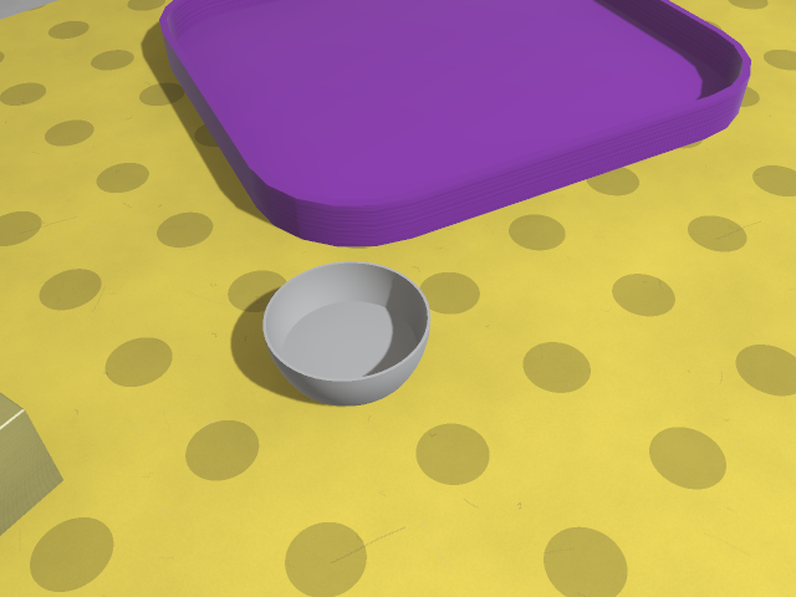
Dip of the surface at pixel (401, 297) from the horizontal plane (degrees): 76°
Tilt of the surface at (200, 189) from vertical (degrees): 90°
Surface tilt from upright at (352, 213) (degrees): 0°
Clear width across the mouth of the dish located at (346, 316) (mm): 60 millimetres
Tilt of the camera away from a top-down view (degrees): 46°
